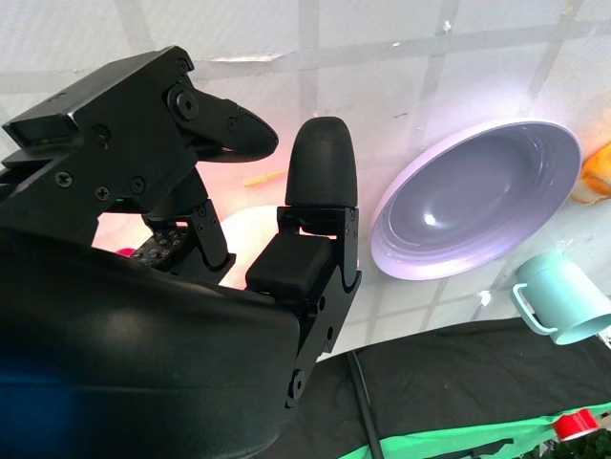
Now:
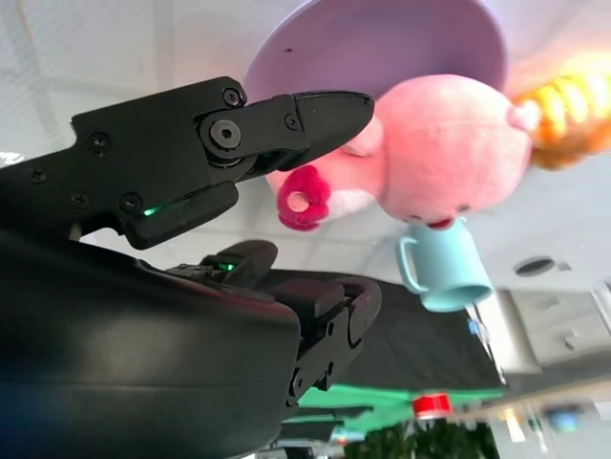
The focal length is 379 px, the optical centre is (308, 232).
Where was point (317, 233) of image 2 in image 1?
[431, 300]
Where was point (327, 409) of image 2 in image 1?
[466, 451]
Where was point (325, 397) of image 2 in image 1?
[461, 440]
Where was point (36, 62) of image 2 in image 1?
hidden
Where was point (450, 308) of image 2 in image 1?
[581, 339]
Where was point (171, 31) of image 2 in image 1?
hidden
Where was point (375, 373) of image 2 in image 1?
[506, 404]
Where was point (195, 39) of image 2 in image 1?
hidden
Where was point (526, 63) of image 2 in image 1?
[593, 130]
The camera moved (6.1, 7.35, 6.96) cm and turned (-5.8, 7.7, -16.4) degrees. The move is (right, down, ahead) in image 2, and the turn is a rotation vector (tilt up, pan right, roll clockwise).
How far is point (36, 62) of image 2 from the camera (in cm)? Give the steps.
Same point in image 1: hidden, so can't triangulate
Estimated depth ≈ 25.2 cm
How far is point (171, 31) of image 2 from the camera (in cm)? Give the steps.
Same point in image 1: hidden, so can't triangulate
Estimated depth ≈ 24.4 cm
